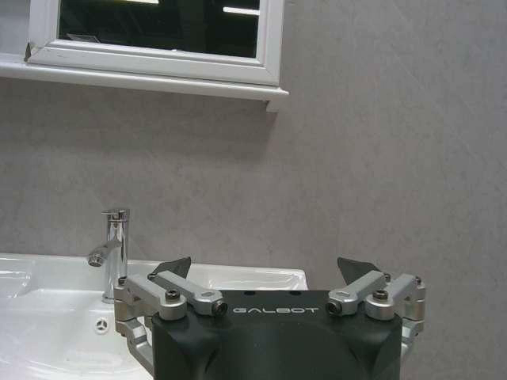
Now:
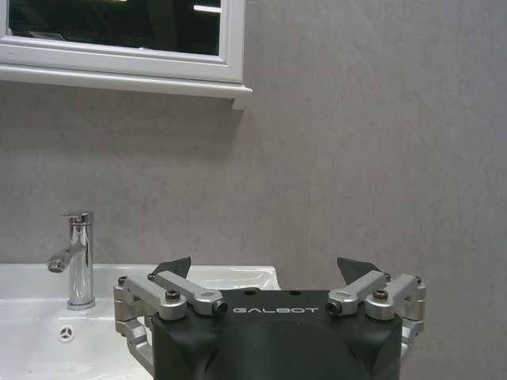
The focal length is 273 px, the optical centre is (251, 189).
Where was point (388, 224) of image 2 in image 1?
[423, 232]
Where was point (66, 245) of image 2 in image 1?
[103, 240]
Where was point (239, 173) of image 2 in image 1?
[271, 175]
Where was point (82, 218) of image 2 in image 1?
[119, 214]
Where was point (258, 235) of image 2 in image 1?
[288, 238]
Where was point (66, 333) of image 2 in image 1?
[101, 325]
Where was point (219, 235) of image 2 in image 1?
[249, 236]
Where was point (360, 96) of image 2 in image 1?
[396, 99]
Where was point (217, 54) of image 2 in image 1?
[254, 56]
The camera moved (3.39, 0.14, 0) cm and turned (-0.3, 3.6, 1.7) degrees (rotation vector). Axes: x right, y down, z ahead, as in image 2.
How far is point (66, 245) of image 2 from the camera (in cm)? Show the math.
Match in image 1: (103, 240)
Lens distortion: small
Without the rotation = (103, 240) rotated by (0.3, -3.6, -1.7) degrees = (82, 245)
Shift in x = 82 − 66 = 16 px
Pixels from centre = 82 − 251 = -169 px
Depth = (focal length × move right − pixels from centre × move ahead) ÷ shift = (273 × 3.39 − (-169) × 0) ÷ 16 = (925.47 − 0) ÷ 16 = 925.47 ÷ 16 = 57.8 cm
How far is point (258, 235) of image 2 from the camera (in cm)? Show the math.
Match in image 1: (288, 238)
Lens distortion: small
Without the rotation = (288, 238) rotated by (0.3, -3.6, -1.7) degrees = (272, 235)
Shift in x = 272 − 258 = 14 px
Pixels from centre = 272 − 251 = 21 px
Depth = (focal length × move right − pixels from centre × move ahead) ÷ shift = (273 × 3.39 − 21 × 0) ÷ 14 = (925.47 − 0) ÷ 14 = 925.47 ÷ 14 = 66.1 cm
